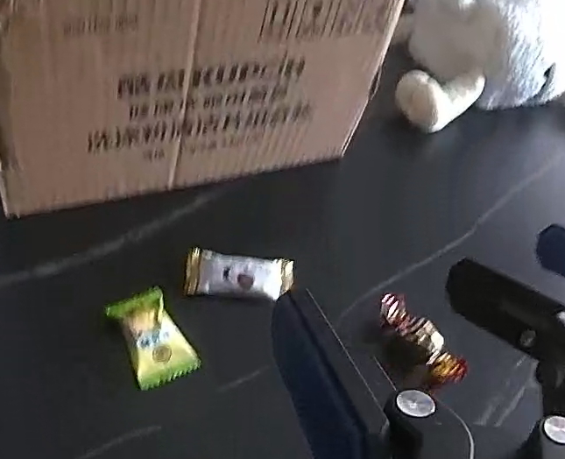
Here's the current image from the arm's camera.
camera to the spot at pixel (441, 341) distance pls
~28.2 cm

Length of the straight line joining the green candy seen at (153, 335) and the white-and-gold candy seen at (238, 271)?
~6.0 cm

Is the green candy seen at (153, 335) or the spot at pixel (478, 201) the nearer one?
the green candy seen at (153, 335)

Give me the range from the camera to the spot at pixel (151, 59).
~23.3 cm

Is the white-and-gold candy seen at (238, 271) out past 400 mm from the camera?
nope

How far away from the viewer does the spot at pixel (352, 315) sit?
~30.0 cm

